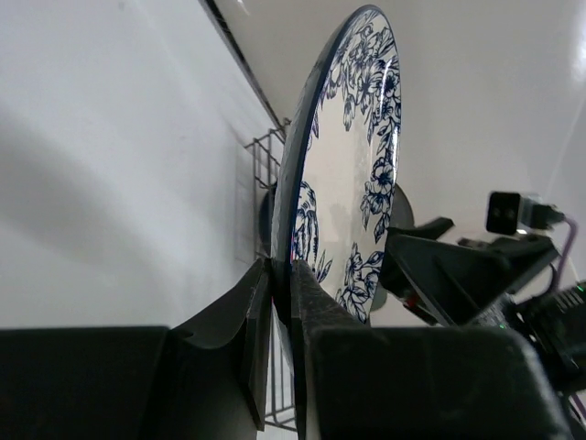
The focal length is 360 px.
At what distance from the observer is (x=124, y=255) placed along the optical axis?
0.947ft

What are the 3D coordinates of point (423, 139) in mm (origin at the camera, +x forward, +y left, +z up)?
(742, -265, 177)

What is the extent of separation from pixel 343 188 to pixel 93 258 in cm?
19.0

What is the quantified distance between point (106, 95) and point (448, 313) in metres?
0.32

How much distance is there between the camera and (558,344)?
0.30 meters

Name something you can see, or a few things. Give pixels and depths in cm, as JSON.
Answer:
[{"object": "plate", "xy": [353, 165], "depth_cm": 25.9}]

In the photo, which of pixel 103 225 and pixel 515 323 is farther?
pixel 515 323

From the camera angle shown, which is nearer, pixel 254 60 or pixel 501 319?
pixel 501 319

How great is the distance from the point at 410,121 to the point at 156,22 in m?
0.49

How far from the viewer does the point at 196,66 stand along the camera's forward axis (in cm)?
44.4

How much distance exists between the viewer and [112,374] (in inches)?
1.25

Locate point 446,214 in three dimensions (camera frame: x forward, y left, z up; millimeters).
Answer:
(964, -406, 30)

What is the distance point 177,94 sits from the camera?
0.39 m

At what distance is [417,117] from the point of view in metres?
0.69

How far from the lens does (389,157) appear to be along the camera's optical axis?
29.4 cm

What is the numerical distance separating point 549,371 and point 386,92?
27.7cm

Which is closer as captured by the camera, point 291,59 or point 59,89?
point 59,89

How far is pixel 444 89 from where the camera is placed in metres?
0.64
